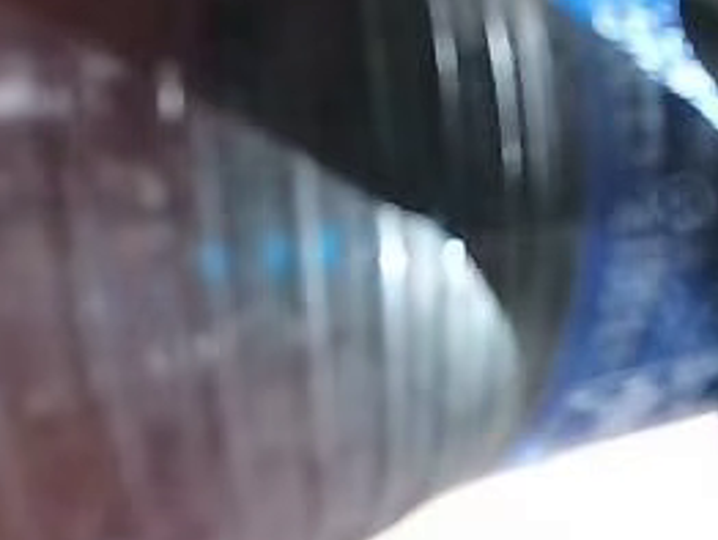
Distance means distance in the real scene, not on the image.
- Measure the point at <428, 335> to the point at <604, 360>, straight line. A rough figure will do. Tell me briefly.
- My estimate is 2 cm.
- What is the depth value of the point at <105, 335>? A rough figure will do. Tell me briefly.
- 5 cm.
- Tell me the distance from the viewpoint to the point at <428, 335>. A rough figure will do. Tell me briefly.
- I'd estimate 6 cm.
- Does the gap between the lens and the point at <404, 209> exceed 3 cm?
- Yes
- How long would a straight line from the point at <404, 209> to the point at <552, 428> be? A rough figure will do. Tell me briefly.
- I'd say 3 cm.
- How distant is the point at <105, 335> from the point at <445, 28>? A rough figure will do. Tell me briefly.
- That's roughly 3 cm.
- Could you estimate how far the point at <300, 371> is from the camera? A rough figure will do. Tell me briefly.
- Somewhere near 6 cm.
